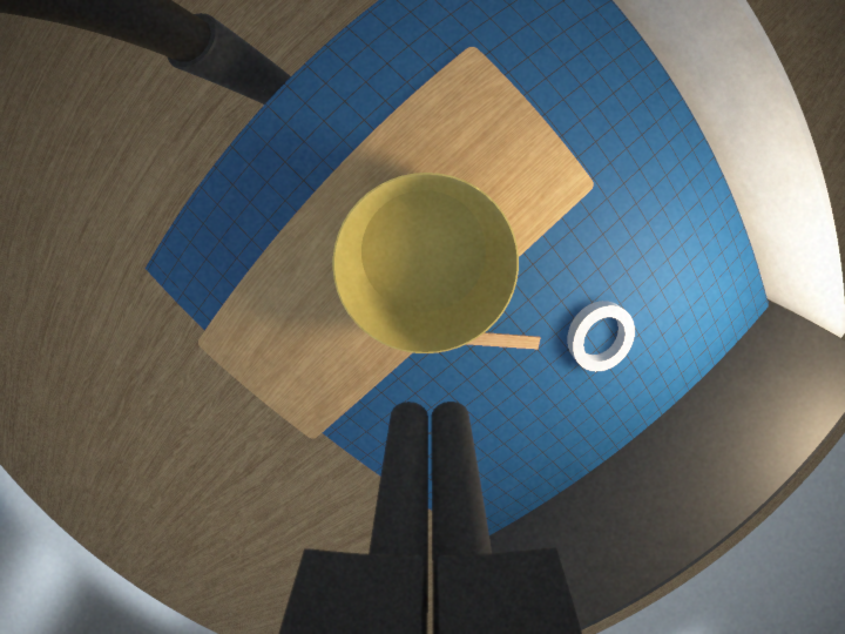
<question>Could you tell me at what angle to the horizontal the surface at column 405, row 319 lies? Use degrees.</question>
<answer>66</answer>
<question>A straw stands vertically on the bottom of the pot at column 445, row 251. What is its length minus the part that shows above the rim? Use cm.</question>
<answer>8.5</answer>
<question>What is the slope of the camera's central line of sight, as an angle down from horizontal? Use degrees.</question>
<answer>69</answer>
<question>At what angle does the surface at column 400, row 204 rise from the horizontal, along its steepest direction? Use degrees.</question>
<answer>0</answer>
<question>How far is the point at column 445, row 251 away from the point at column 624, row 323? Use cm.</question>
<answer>30.2</answer>
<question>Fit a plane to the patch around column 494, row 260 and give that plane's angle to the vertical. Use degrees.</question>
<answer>24</answer>
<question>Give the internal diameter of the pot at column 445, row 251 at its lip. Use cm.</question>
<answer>20.8</answer>
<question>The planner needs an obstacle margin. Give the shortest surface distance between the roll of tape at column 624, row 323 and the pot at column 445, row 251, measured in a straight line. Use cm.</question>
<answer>15.1</answer>
